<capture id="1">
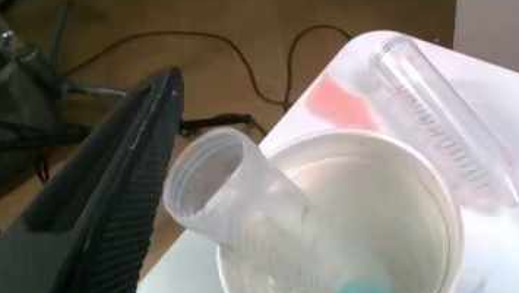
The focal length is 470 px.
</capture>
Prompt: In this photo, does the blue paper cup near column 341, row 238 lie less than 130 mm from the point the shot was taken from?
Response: no

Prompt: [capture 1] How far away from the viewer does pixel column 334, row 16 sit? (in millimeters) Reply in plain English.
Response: Estimated at 1444 mm.

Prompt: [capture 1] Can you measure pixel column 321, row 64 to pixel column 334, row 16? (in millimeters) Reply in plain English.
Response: About 200 mm apart.

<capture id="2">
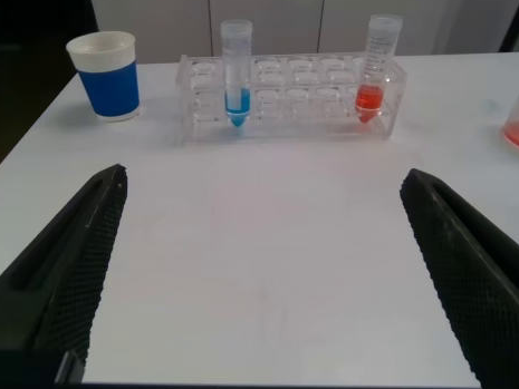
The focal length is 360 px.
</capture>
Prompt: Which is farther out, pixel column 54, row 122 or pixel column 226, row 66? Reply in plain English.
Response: Pixel column 54, row 122 is further away.

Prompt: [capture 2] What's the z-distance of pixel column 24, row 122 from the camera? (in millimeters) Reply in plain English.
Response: The depth is 1916 mm.

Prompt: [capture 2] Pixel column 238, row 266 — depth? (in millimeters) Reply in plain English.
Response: It's 281 mm away.

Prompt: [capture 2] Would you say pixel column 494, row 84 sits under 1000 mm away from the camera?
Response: yes

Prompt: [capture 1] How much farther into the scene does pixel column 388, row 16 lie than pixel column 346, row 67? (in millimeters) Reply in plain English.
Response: Pixel column 388, row 16 is 1071 mm farther back.

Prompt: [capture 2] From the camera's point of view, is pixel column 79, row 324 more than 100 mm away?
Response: no

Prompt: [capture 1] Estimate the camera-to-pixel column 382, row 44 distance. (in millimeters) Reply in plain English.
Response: Roughly 312 mm.

